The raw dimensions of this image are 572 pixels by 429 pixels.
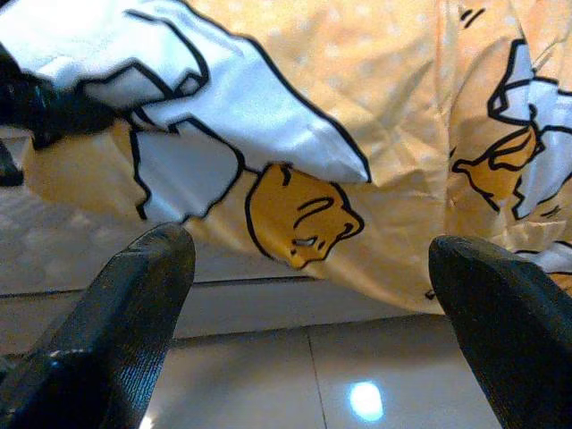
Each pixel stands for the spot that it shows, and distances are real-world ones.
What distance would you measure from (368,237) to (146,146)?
0.259 meters

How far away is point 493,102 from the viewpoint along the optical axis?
34.2cm

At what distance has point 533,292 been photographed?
66 mm

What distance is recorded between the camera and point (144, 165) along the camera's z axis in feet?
1.061

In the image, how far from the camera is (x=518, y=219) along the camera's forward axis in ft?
1.506

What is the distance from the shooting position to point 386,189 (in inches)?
14.93

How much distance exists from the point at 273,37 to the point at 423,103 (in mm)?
150

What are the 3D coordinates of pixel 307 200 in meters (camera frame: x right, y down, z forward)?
(0.024, -0.013, 0.382)

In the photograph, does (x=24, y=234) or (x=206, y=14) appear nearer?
(x=206, y=14)

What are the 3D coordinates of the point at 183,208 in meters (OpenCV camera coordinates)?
(-0.099, -0.005, 0.355)

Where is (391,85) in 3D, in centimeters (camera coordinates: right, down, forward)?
(9.9, -11.8, 33.1)

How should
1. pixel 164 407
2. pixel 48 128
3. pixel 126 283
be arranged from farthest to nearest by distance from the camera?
pixel 164 407, pixel 48 128, pixel 126 283

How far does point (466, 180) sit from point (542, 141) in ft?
0.330

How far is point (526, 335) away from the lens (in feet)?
0.213

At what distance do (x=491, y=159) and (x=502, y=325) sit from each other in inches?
13.42

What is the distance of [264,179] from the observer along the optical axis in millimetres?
352

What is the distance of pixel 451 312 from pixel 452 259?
1.4 centimetres

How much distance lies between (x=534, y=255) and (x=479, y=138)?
0.956 feet

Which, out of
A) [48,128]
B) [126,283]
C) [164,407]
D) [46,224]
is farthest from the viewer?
[164,407]

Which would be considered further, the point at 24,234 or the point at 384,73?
the point at 24,234

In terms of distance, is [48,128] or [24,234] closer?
[48,128]

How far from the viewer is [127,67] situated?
29.0 centimetres

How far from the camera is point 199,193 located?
34.9 cm
